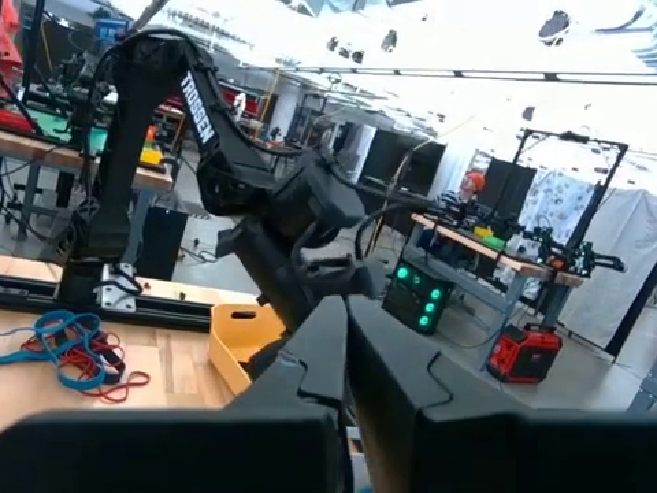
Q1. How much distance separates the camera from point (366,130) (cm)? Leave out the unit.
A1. 527

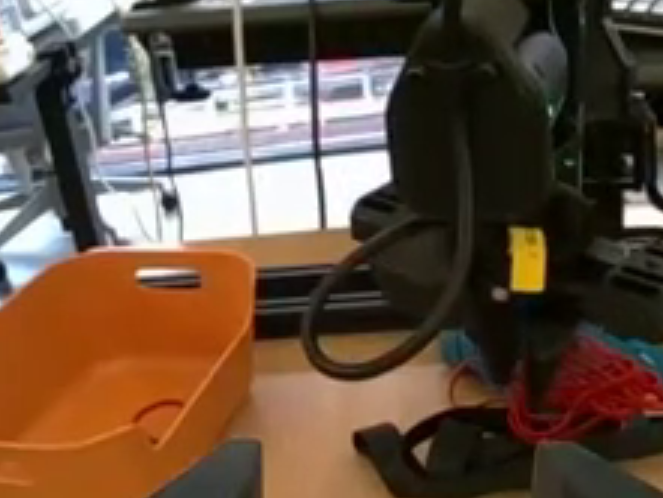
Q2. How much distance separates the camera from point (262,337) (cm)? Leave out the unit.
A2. 64

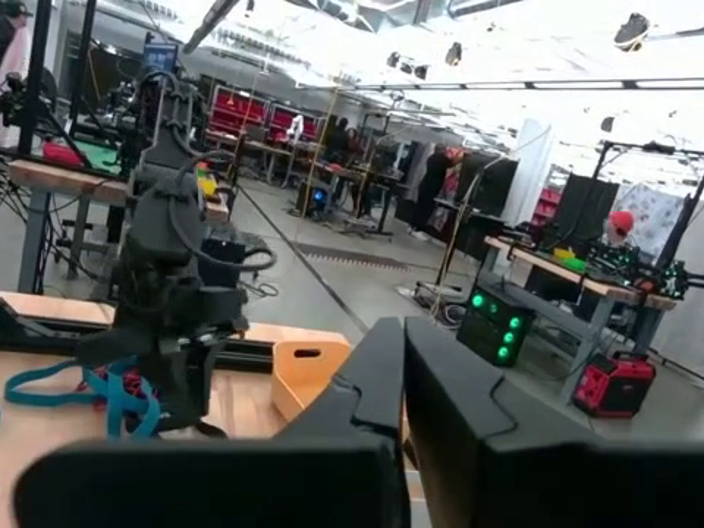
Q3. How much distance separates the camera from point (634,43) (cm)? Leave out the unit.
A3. 381

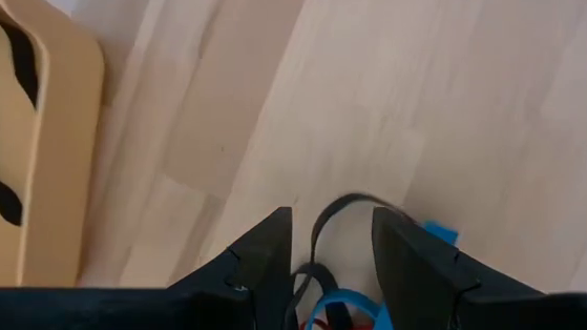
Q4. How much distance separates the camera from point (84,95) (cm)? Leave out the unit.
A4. 19

